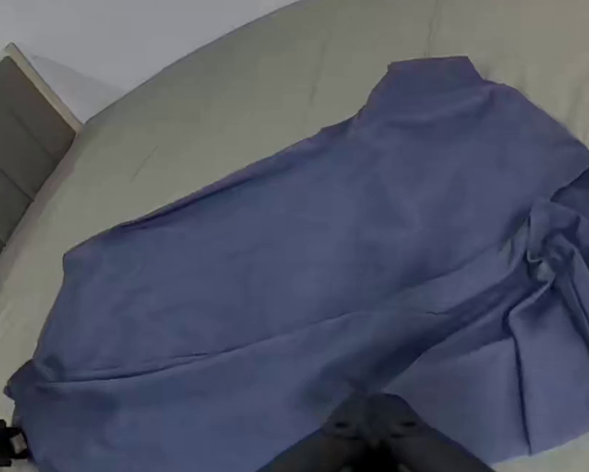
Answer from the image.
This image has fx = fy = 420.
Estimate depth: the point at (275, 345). ~302 mm
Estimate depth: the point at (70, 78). ~1177 mm
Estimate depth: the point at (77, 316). ~496 mm
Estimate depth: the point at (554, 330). ~210 mm
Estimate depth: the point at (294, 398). ~271 mm
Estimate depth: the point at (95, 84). ~1185 mm
